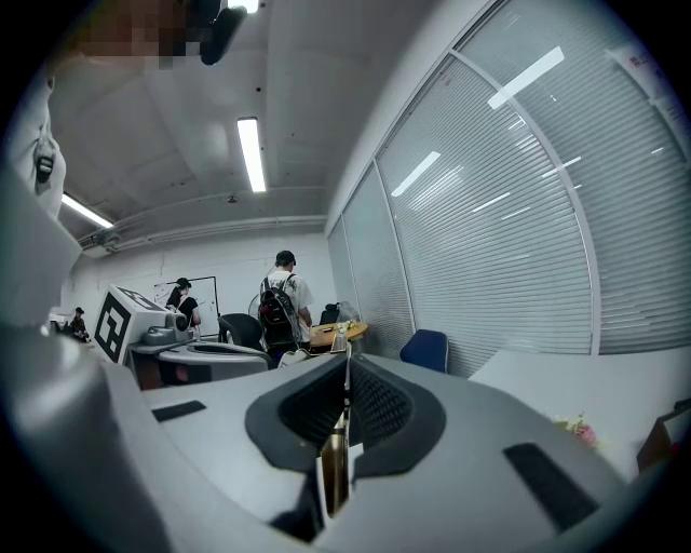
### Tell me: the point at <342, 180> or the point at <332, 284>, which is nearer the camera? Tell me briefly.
The point at <342, 180>, I think.

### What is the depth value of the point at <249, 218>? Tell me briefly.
About 3.04 m from the camera.

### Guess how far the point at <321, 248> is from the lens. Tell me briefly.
Close to 3.46 m.

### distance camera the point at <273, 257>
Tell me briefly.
Roughly 3.18 m.

